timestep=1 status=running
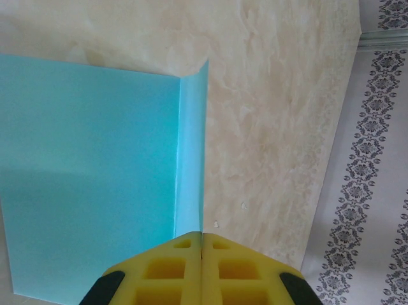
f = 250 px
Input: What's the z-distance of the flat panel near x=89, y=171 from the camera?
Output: About 4.6 inches
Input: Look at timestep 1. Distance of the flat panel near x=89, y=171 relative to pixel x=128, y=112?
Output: About 1.4 inches
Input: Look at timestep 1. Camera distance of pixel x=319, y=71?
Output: About 16.1 inches
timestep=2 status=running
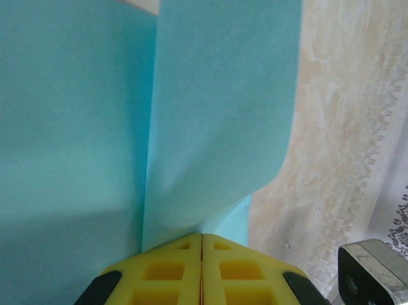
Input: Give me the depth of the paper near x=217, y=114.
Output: About 3.0 inches
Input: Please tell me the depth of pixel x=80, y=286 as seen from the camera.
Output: About 2.5 inches
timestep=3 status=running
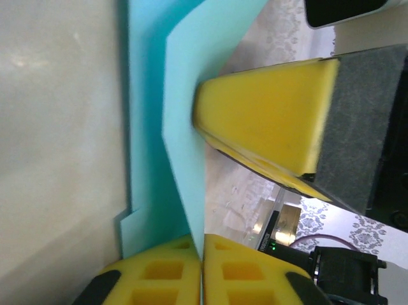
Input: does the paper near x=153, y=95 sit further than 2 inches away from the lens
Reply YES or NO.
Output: YES
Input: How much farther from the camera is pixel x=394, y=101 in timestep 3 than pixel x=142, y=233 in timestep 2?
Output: 0.8 inches
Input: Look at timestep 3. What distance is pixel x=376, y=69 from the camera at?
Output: About 2.9 inches
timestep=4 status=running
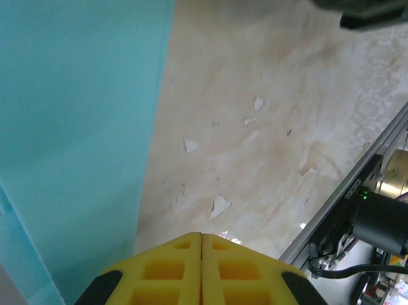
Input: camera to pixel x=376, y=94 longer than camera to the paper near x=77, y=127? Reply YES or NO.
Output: YES
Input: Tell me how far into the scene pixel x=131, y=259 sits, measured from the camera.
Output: About 2.8 inches
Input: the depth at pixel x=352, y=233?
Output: About 12.1 inches
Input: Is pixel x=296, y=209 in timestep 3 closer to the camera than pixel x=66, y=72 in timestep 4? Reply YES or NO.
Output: NO
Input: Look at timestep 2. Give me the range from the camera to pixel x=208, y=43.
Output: About 2.6 inches
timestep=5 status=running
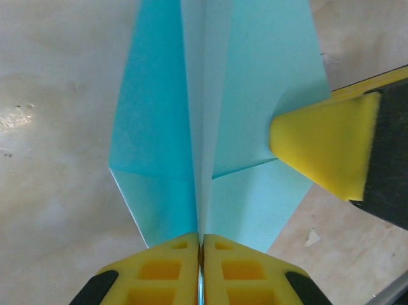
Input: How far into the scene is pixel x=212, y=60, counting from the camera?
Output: About 4.2 inches
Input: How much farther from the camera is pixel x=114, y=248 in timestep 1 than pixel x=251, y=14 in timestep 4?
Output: 1.1 inches
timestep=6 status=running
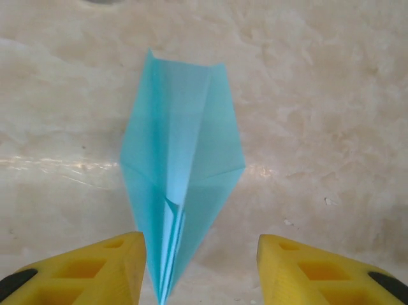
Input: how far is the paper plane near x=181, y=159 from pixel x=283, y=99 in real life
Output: About 4.6 inches
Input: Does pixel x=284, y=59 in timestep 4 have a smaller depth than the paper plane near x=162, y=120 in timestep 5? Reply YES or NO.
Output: NO
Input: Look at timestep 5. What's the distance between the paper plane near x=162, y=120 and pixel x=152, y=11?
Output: About 1.7 inches
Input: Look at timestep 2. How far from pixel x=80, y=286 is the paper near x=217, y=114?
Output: About 2.4 inches
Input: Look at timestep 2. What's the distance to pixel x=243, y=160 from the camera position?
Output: About 3.6 inches
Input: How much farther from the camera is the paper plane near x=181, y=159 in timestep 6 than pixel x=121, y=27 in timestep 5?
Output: 4.6 inches
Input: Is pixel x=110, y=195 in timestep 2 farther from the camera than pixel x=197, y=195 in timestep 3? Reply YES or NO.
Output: NO
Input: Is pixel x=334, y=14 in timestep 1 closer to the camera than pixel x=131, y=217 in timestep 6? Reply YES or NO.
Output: NO
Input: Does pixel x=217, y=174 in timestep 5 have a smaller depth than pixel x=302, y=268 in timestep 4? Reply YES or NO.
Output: YES
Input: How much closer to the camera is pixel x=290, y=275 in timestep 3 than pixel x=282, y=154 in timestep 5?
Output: 1.6 inches
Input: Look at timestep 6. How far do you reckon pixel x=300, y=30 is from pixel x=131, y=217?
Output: About 9.5 inches
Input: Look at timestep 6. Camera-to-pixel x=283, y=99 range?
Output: About 9.6 inches
